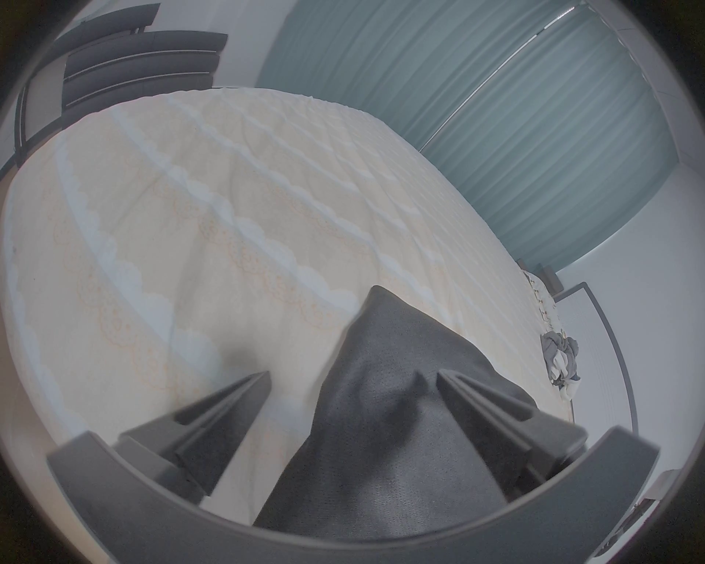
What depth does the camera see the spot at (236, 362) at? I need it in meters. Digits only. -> 0.08
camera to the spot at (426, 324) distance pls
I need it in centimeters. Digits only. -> 16
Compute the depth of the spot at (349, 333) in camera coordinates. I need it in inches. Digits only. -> 5
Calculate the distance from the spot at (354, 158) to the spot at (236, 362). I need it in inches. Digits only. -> 13
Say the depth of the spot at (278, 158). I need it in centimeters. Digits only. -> 17
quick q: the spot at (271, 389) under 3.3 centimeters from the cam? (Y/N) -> N
